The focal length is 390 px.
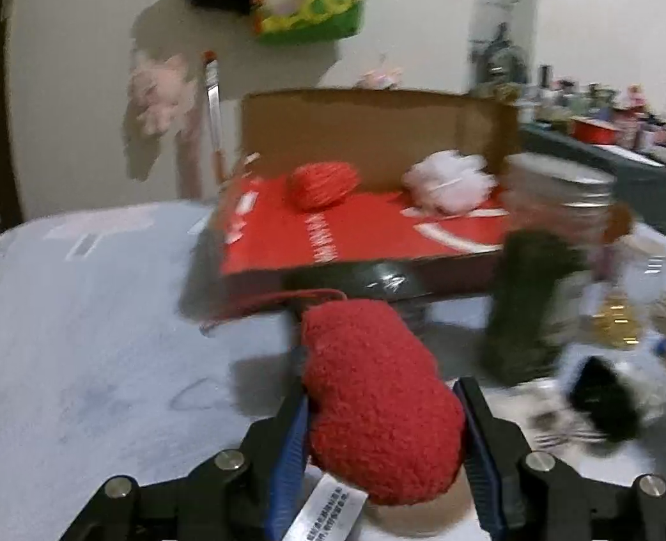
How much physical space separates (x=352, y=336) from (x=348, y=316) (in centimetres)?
1.2

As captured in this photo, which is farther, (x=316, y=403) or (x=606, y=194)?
(x=606, y=194)

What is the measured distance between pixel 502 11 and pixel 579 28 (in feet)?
1.34

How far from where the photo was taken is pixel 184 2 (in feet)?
3.30

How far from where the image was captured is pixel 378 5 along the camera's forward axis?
1113 millimetres

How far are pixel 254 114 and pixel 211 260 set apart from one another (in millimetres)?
204

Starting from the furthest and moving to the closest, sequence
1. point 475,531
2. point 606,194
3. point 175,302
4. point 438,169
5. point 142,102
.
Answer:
point 142,102
point 438,169
point 175,302
point 606,194
point 475,531

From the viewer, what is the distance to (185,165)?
4.200 ft

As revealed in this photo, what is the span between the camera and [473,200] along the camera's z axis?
0.43 m

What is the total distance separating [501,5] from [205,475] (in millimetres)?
1632

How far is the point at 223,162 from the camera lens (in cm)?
114.6

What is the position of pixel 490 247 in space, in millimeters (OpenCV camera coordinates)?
(154, -23, 362)

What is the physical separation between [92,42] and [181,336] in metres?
1.34

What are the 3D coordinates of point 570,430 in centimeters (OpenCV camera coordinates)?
(11.5, 7.9, 15.6)

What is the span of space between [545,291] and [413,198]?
32.9 cm

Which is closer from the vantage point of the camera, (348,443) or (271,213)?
(348,443)

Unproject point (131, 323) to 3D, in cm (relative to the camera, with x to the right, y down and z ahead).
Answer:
(-15.2, 3.7, 26.5)

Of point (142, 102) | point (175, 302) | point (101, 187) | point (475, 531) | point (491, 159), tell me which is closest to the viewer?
point (475, 531)

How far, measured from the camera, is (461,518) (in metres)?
0.14

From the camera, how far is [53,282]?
0.31 metres

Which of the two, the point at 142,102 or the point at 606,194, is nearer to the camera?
the point at 606,194

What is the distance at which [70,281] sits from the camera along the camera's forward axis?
316 millimetres

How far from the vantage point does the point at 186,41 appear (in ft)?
3.53
